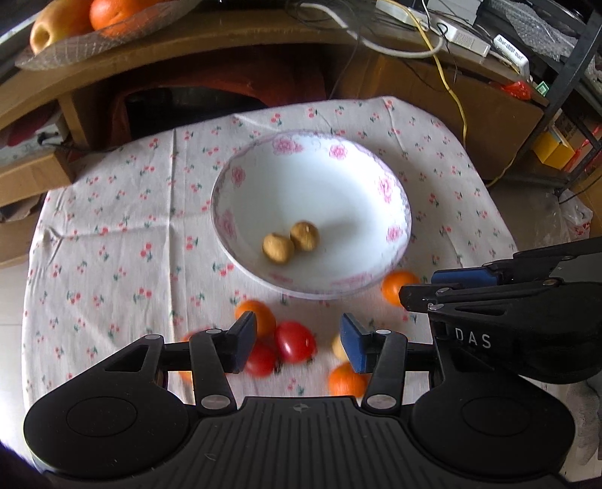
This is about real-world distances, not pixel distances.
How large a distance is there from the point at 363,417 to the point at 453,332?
6.9cm

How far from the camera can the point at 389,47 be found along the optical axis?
27.4cm

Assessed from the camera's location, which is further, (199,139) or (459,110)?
(459,110)

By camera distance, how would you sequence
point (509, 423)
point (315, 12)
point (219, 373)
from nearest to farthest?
point (509, 423), point (219, 373), point (315, 12)

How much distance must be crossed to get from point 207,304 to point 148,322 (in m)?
0.056

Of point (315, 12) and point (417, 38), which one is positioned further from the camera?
point (417, 38)

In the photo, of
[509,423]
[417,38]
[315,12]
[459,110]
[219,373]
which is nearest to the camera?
[509,423]

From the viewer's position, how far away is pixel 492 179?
0.547 meters

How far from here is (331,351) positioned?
0.224m

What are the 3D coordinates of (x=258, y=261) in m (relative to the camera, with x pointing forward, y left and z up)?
(0.230, 0.034, -0.006)

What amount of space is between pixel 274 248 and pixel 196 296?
8.0 cm

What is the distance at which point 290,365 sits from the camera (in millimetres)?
215

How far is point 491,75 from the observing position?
32.8cm

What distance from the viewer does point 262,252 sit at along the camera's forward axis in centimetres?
24.0

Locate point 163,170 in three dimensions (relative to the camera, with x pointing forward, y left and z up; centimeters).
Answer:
(28.8, 15.7, 9.6)

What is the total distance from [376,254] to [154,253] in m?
0.208

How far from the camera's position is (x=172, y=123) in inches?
13.90

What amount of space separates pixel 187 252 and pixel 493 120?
565mm

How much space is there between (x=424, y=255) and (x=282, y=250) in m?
0.152

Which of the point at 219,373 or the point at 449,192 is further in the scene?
the point at 449,192

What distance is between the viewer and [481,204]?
0.317 m

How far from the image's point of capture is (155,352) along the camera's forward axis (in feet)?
0.263

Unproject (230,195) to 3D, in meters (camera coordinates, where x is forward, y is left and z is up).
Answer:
(0.254, 0.065, 0.055)
